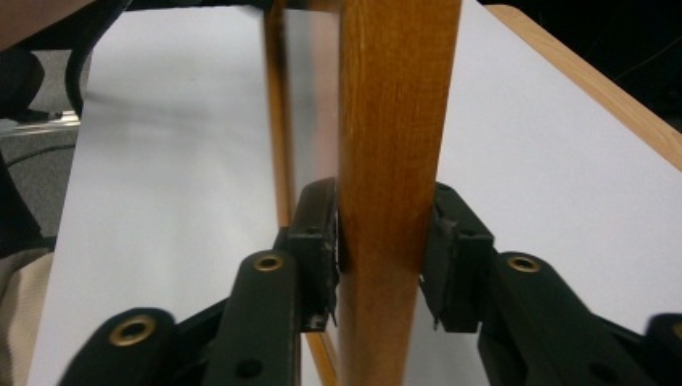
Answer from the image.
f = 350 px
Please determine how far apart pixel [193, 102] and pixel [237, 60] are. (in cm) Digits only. 8.0
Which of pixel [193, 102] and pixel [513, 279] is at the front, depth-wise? pixel [513, 279]
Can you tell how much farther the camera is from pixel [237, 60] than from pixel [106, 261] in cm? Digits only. 15.4
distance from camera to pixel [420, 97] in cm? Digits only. 7.0
